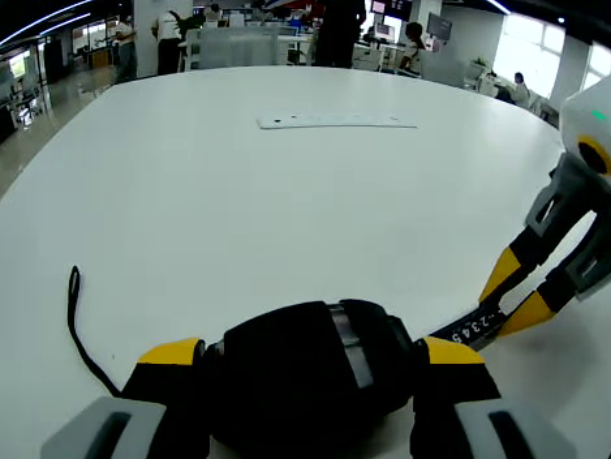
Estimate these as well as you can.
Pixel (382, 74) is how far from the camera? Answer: About 95.6 centimeters
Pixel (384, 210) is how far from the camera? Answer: About 26.2 centimeters
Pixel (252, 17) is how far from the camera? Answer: About 469.6 centimeters
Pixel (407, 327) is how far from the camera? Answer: About 16.8 centimeters
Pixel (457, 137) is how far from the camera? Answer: About 47.2 centimeters
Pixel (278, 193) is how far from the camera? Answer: About 26.9 centimeters
